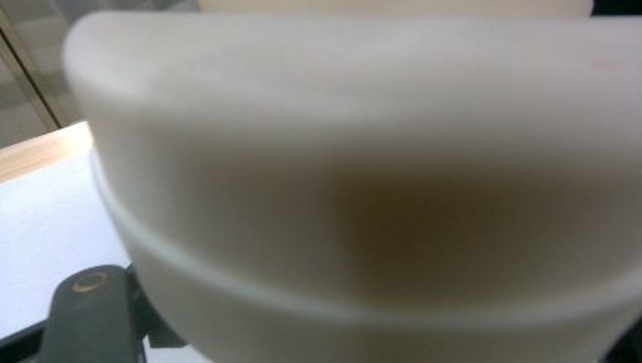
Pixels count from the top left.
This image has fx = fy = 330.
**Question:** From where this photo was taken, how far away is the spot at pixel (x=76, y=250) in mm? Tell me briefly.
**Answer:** Roughly 159 mm from the viewpoint.

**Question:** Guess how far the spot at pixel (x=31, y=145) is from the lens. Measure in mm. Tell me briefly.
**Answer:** The camera is 275 mm from the spot at pixel (x=31, y=145).

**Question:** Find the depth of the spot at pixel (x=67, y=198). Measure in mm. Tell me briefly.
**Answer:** 189 mm or so.

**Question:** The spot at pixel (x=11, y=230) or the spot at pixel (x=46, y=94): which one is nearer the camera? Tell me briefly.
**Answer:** The spot at pixel (x=11, y=230).

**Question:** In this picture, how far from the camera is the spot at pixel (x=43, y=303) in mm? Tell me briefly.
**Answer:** Maybe 138 mm.

